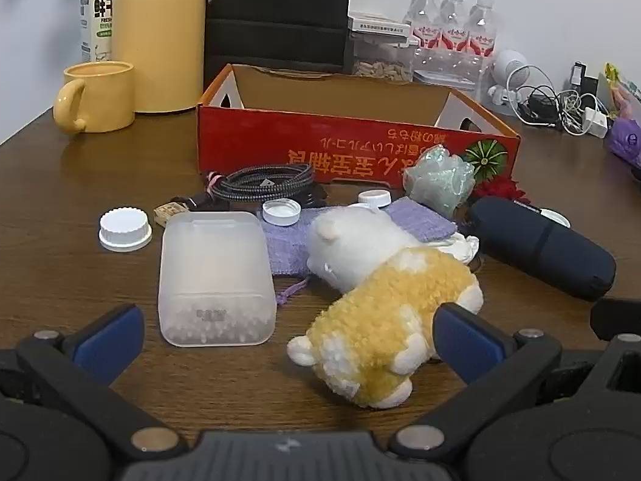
- Would a coin placed midway between the yellow mug and the plush toy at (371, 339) be on the left of the plush toy in the photo?
- yes
- Pulled directly away from the camera, would the plush toy lead the way ahead of the white cap at (125, 229)?
- no
- In a camera frame with z pointing forward, is the z-offset from the plush toy to the white cap at (125, 229) positive or negative?
- positive
- Putting the yellow mug into the spot the plush toy currently occupies means moving it which way in the image, right or left?
- right
- If a label said the yellow mug is shorter than the white cap at (125, 229), would the label be inaccurate?
- yes
- Viewing this photo on a small screen that starts at the top and scrolls down, which of the white cap at (125, 229) or the yellow mug comes into view last?
- the white cap
